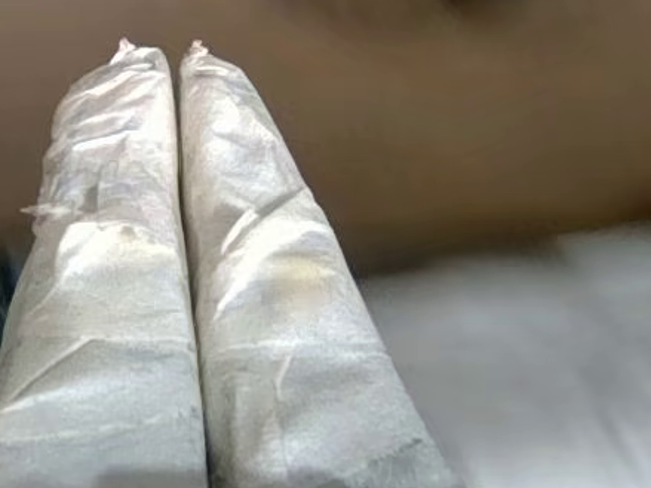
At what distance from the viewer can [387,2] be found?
111.6cm

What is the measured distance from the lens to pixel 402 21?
1138mm

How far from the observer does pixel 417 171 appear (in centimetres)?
124.3

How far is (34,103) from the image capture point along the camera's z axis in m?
0.934

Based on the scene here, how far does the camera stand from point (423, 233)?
4.222ft

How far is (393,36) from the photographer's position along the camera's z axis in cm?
114.0

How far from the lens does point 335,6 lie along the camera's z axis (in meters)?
1.082

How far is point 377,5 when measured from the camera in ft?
3.642
